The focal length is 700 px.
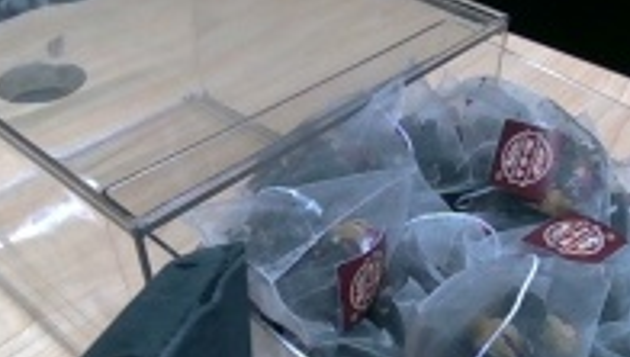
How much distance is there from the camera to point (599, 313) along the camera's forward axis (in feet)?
0.51

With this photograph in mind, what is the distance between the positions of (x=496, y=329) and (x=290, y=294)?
0.05 metres

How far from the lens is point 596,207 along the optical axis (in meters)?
0.20

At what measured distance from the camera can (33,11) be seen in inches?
12.65

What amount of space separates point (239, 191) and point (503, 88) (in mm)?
91

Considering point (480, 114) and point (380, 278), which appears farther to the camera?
point (480, 114)

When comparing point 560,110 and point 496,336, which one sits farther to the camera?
point 560,110

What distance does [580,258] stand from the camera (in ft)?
0.53

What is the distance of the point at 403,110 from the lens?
8.10 inches

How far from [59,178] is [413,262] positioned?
0.09 m

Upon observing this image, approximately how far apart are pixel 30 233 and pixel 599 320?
6.73 inches

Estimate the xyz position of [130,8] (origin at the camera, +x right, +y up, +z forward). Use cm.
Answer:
(-8.7, 8.0, 35.5)

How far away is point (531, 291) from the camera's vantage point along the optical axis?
0.15 metres

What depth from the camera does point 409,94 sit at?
0.694 ft

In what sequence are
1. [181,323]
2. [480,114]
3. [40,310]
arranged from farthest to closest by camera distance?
[40,310] → [480,114] → [181,323]

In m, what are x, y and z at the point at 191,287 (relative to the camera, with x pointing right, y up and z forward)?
(-0.015, -0.014, 0.087)

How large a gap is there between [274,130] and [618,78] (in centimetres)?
31.9

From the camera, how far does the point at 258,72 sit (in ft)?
1.20

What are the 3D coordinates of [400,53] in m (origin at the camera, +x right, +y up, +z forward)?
(0.029, 0.041, 0.236)

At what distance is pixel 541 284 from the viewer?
0.15m

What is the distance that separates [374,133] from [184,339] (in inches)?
5.12

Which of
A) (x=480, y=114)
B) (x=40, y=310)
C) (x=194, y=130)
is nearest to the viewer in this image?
(x=480, y=114)

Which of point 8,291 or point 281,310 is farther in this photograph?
point 8,291
